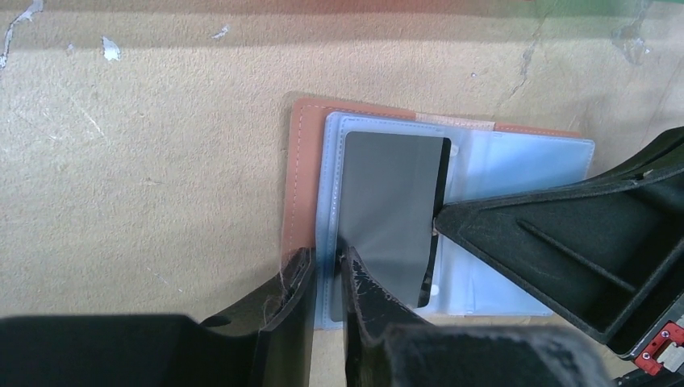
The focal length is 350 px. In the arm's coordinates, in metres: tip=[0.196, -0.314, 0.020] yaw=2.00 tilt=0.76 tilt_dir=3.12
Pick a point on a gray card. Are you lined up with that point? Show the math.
Gray card: pixel (388, 201)
Going straight down, the gripper lands at: (325, 251)
Error right in the image ≈ 0.028 m
Error up in the image ≈ 0.021 m
Image right, in the arm's axes = (cos(yaw), sin(yaw)) = (cos(2.00), sin(2.00)) = (-0.416, 0.909)
Image up, in the arm's axes = (-sin(yaw), cos(yaw)) = (-0.909, -0.416)
Move = error right × image right + error up × image up = 0.028 × (-0.416, 0.909) + 0.021 × (-0.909, -0.416) = (-0.031, 0.017) m
Goal = tip + move = (0.196, -0.314) + (-0.031, 0.017) = (0.165, -0.297) m
Length of the move = √((-0.031)² + 0.017²) = 0.035 m
Lined up (within 0.02 m)? 0.035 ≥ 0.02, so no
